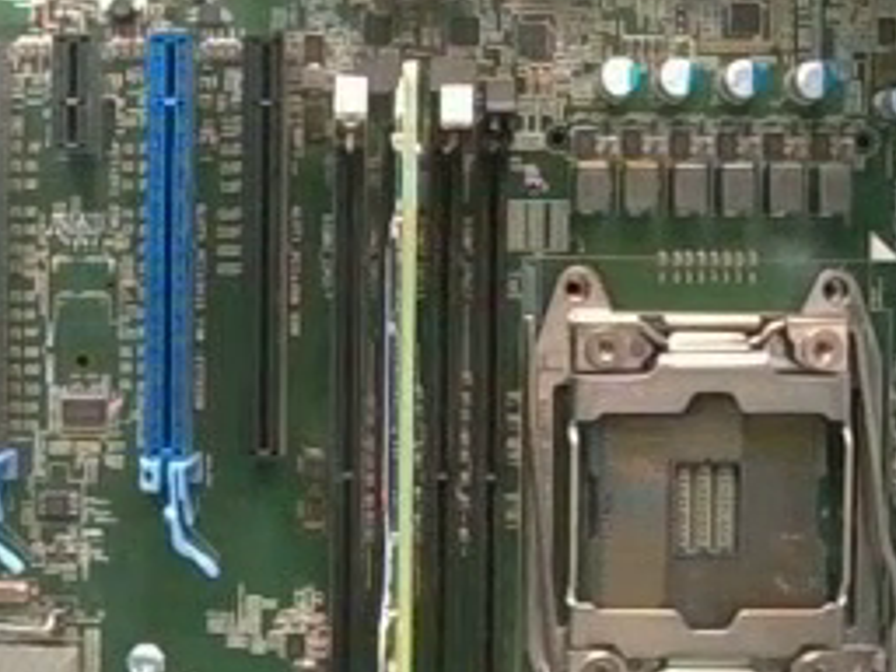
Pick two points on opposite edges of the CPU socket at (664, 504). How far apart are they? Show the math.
Actual size ≈ 7.7 cm
Edges: (526, 504), (880, 504)
Size in pixels = 880 - 526 = 354 px
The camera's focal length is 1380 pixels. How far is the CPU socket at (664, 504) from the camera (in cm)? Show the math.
Depth = focal length · actual size / size in pixels = 1380 · 7.7 / 354 = 30.0 cm
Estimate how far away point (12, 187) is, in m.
0.30
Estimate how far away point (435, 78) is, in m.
0.30
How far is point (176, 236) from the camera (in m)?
0.29
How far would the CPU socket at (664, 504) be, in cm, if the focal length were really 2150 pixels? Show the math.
Depth = focal length · actual size / size in pixels = 2150 · 7.7 / 354 = 46.8 cm
